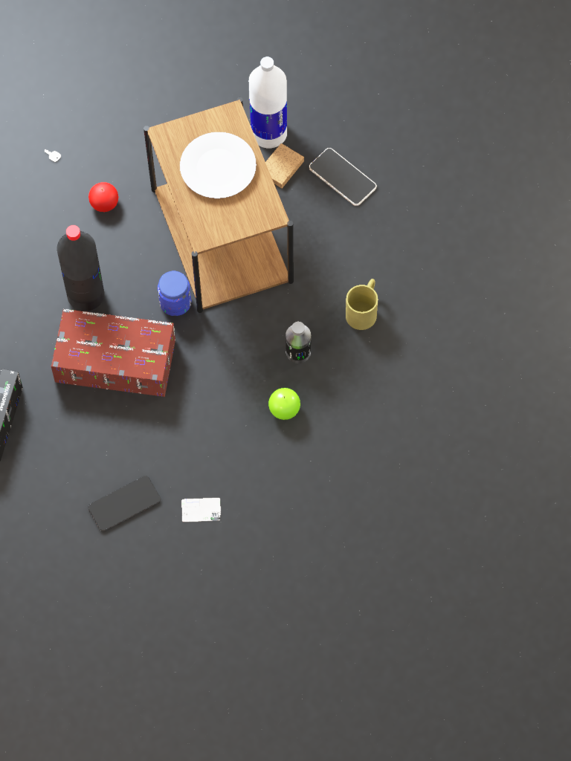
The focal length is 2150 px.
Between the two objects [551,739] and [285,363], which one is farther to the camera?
[285,363]

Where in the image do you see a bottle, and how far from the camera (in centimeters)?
(298,342), 488.8 centimeters

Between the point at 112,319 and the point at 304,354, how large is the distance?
447 millimetres

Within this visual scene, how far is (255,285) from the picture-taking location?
5.05 meters

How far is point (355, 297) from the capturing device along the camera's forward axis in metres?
5.01

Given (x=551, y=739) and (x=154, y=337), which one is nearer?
(x=551, y=739)

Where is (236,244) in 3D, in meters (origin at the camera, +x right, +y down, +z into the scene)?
(-0.117, -0.323, 5.096)

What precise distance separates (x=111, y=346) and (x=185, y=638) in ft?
2.28

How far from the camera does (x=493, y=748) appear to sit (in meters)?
4.59

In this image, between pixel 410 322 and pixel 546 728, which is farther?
pixel 410 322

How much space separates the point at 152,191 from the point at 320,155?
0.41 m

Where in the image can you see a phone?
(343, 177)

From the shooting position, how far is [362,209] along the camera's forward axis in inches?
202.52

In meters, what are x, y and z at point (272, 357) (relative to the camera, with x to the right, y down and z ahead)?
(-0.030, -0.053, 4.982)

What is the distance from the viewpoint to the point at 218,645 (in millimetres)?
4695

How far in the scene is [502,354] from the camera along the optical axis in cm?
498.2

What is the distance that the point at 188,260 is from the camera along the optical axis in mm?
5079

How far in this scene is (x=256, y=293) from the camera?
5.05m

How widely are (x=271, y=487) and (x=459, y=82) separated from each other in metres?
1.17
